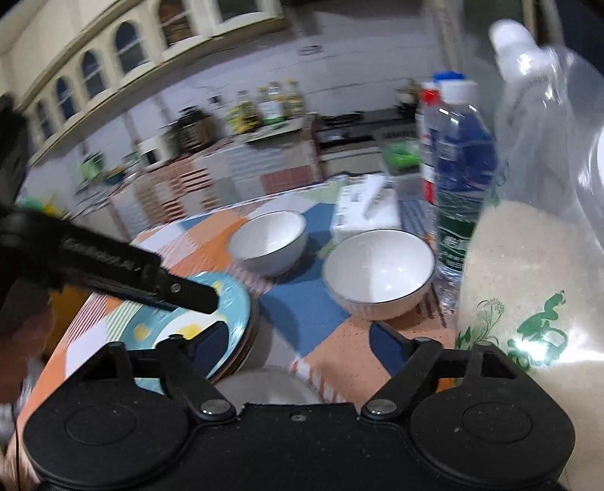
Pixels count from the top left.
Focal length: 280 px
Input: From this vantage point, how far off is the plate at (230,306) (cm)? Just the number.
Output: 33.8
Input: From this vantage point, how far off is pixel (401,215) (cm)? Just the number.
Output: 43.7
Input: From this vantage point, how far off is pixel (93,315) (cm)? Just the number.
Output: 47.3
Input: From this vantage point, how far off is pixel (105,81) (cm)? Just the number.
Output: 115.8
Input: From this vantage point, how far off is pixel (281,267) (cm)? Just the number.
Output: 37.2
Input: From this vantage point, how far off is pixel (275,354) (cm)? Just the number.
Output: 30.0
